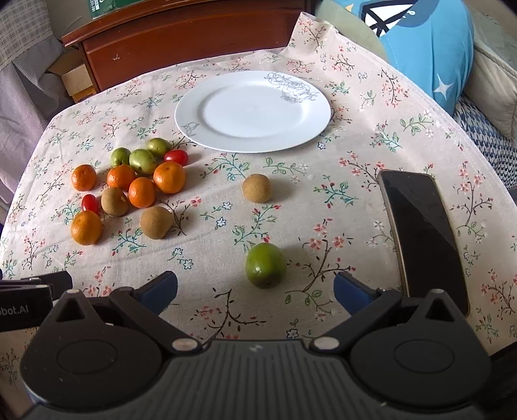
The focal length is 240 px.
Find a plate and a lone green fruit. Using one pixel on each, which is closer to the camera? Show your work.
Plate: pixel (194, 110), depth ~ 29.5 cm
Lone green fruit: pixel (266, 265), depth ~ 16.1 cm
Comparison: 16.1 < 29.5
Answer: lone green fruit
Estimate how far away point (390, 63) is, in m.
0.213
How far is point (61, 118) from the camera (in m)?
0.346
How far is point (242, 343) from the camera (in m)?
0.057
